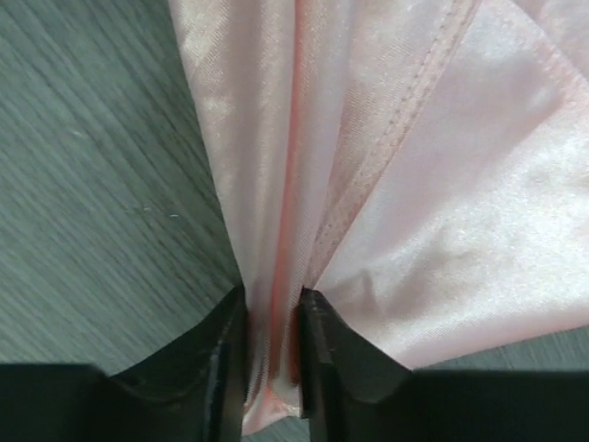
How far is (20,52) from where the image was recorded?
11.4 cm

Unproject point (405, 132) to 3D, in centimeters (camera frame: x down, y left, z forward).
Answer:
(-2.6, -3.3, 13.9)

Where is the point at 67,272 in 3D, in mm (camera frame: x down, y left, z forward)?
(15, 68, 136)

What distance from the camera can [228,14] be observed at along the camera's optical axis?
0.119 m

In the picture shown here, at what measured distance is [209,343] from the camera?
3.68 inches

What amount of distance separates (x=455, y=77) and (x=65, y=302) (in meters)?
0.134

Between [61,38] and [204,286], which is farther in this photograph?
[204,286]

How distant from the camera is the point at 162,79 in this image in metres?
0.123

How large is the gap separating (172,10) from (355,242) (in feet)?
0.274

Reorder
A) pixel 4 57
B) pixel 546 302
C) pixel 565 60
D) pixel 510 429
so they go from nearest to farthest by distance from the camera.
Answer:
pixel 510 429 → pixel 4 57 → pixel 565 60 → pixel 546 302

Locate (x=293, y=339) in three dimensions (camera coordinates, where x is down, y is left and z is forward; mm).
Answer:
(36, 0, 140)

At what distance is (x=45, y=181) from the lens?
4.94 inches

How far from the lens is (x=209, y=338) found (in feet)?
0.317

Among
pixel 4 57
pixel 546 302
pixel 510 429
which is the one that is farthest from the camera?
pixel 546 302

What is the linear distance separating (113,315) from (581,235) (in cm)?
16.1

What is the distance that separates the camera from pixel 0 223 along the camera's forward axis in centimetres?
12.7

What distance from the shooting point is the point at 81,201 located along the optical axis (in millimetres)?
129

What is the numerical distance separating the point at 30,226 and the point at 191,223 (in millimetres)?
45

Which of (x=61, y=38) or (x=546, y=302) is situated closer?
(x=61, y=38)

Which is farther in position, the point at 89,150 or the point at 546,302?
the point at 546,302

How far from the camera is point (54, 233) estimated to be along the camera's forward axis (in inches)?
5.15

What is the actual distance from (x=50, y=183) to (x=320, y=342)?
8.6 centimetres

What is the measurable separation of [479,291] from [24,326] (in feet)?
0.497
